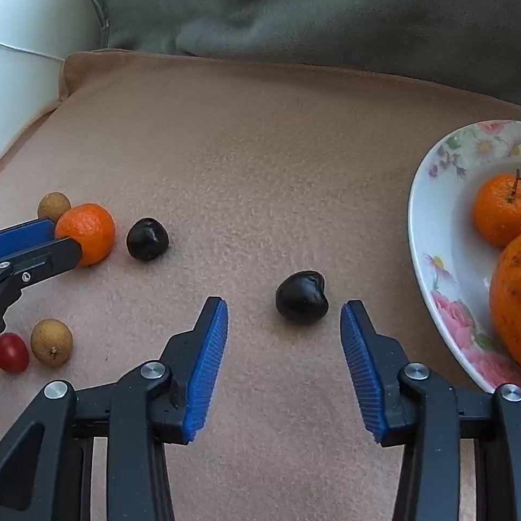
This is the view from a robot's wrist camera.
Distance of the dark plum-like fruit at 300,300 relative to the oval porcelain plate at 453,261 (cm)? Number only.

7.3

What's the dark plum-like fruit at 300,300's width (cm)? Number only.

2.2

Say the depth of the dark plum-like fruit at 300,300. I need it in cm. Number only.

14.1

From the camera, how far is the oval porcelain plate at 453,261 (cm)? Number only.

13.8

